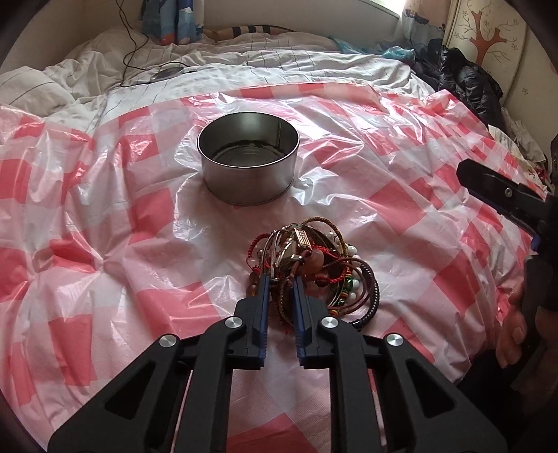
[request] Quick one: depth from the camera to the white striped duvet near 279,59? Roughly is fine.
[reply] Depth: 0.56 m.
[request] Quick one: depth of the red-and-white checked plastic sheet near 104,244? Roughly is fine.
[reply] Depth: 0.16 m.
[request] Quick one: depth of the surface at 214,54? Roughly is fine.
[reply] Depth: 0.55 m.
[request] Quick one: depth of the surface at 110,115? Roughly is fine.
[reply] Depth: 0.27 m.
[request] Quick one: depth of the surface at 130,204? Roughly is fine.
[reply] Depth: 0.18 m.
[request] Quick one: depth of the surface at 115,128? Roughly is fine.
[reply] Depth: 0.23 m.
